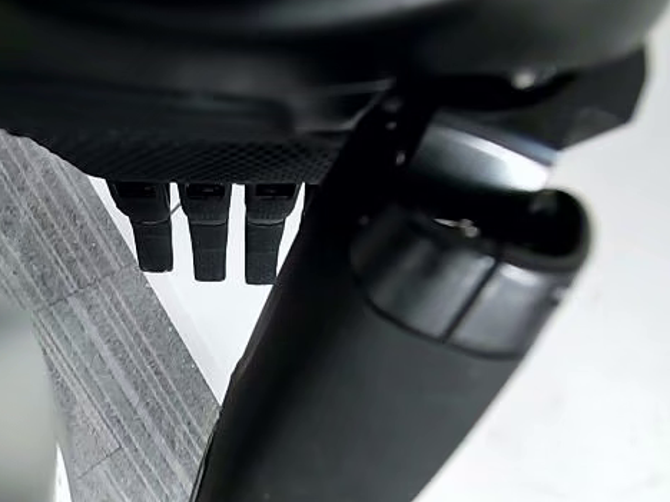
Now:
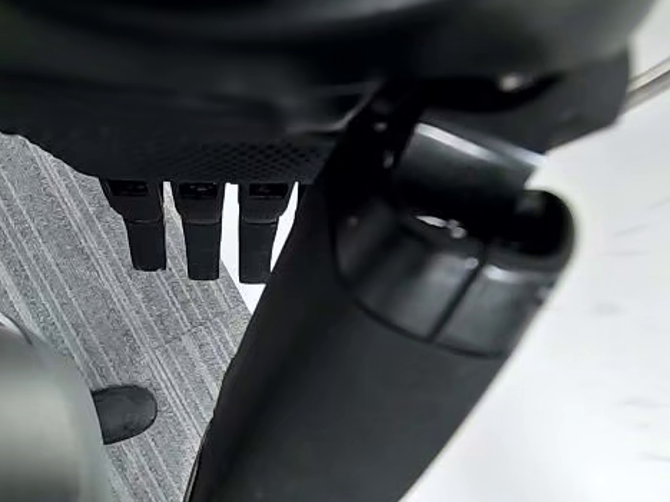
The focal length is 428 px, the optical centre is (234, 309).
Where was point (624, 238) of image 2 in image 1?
hidden
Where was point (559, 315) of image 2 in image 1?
hidden
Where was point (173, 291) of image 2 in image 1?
[56, 250]
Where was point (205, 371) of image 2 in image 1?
[94, 333]
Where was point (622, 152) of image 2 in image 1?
hidden
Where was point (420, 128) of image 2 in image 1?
moved
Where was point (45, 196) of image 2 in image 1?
out of view
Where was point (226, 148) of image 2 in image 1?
on the gripper
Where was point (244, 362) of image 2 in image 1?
on the gripper
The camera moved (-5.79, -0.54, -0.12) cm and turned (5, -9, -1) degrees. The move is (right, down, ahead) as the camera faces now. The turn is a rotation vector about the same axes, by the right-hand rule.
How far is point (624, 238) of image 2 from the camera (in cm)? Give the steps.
In image 1: hidden, so can't triangulate
Estimated depth ~ 19.1 cm
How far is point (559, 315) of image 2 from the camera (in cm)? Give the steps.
In image 1: hidden, so can't triangulate
Estimated depth ~ 23.5 cm
